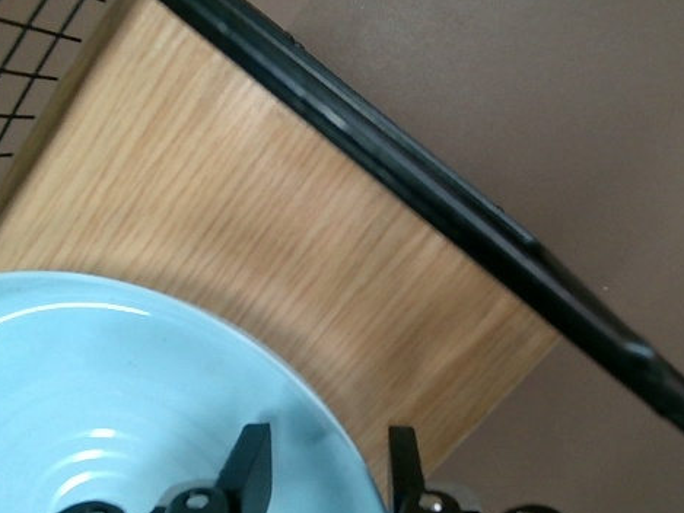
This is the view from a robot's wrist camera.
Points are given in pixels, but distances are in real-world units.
<question>distance the spot at pixel (37, 197) and the spot at pixel (92, 95)</question>
<answer>Close to 3.4 cm.</answer>
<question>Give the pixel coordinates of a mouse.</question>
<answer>I can't see the mouse here.</answer>
<question>i need the depth for the spot at pixel (633, 305)</question>
<answer>Somewhere near 30.8 cm.</answer>
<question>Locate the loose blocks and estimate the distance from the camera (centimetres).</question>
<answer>This photo doesn't show any loose blocks.</answer>
<question>Camera-wise, the plate at (60, 385) or the spot at pixel (657, 280), which is closer?</question>
<answer>The plate at (60, 385) is closer.</answer>
